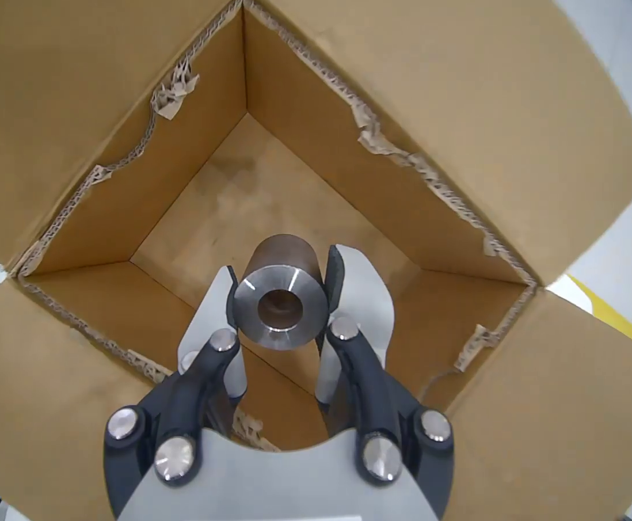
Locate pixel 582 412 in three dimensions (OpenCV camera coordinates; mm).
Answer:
(193, 111, 203)

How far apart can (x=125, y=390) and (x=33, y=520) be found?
10.5 cm

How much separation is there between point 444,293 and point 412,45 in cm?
23.6

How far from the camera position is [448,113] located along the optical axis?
7.37 inches

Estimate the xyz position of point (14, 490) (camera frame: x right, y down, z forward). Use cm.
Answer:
(-18.8, 14.6, 14.3)

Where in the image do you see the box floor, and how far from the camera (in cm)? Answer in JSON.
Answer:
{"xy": [231, 205], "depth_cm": 31.9}

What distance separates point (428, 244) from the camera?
0.298 metres

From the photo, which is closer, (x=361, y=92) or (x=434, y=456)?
(x=434, y=456)

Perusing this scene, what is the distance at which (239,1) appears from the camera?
0.164 metres

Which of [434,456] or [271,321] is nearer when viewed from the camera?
[434,456]

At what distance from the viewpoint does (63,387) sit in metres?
0.153

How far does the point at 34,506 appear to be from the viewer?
0.146 meters

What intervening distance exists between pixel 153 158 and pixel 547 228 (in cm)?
30.8

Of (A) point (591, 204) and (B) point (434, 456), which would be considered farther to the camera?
(A) point (591, 204)

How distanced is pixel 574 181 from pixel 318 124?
0.200 metres

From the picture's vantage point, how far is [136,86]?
0.151 meters

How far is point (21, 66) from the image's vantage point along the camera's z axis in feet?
0.348

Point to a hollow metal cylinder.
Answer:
[281,304]

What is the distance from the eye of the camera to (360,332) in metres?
0.081
